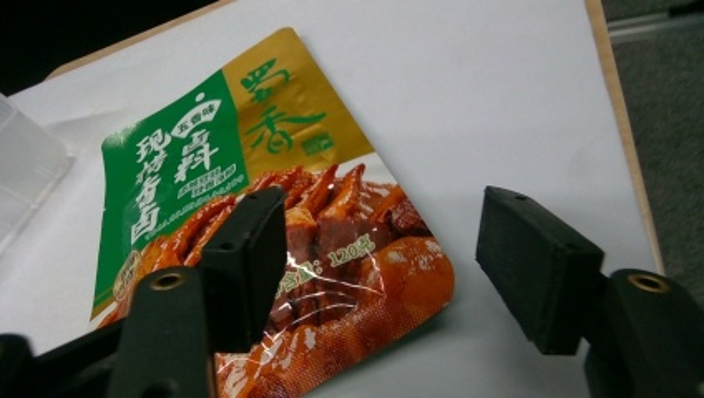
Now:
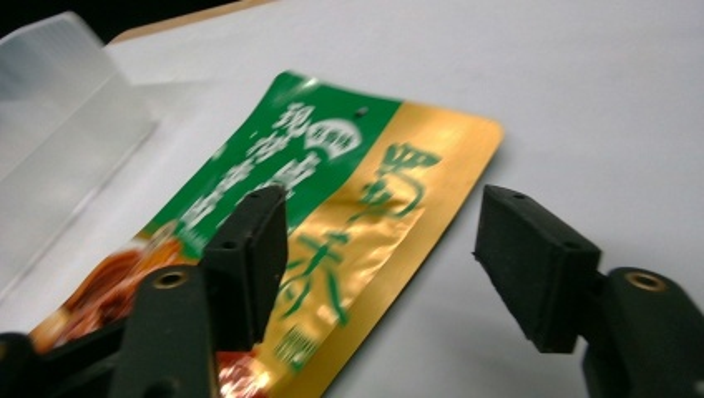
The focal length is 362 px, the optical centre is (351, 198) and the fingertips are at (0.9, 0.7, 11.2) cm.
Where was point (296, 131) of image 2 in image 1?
[163, 144]
